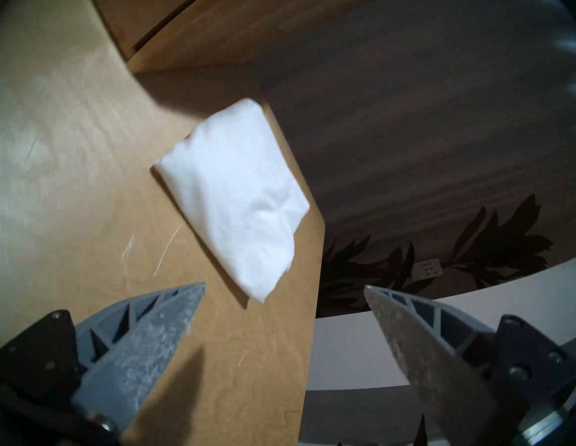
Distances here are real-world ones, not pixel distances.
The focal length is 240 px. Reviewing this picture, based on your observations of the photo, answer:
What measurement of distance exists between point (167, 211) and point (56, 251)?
9.1cm

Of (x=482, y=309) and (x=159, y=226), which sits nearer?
(x=159, y=226)

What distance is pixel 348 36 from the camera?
0.831m

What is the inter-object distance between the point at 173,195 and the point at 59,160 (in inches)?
3.48

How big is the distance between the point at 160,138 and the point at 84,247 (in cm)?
12.0

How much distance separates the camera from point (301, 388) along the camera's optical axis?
0.320 metres

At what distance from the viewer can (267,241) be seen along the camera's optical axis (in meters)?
0.252

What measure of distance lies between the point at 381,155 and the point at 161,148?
1.011 meters

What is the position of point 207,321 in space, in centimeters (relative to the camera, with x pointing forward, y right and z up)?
(20.9, -7.2, -8.9)

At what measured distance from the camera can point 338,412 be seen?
1.925 ft

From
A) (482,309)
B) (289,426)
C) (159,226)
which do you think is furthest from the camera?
(482,309)

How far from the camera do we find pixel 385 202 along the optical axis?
115.0cm

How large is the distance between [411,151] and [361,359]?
862 millimetres

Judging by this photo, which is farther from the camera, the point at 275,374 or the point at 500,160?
the point at 500,160

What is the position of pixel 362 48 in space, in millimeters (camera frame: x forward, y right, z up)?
(843, 288, 672)

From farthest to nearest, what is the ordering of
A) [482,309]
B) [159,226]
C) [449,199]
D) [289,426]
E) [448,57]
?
[449,199], [448,57], [482,309], [289,426], [159,226]

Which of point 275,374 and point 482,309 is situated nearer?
point 275,374

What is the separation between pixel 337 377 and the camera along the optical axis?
0.554 metres

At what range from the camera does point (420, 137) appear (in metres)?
0.970

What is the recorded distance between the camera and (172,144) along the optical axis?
8.63 inches

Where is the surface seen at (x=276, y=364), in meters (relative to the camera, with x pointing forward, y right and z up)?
(0.284, -0.014, -0.174)

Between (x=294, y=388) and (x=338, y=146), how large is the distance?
37.76 inches

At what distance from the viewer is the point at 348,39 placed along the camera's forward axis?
83.5cm
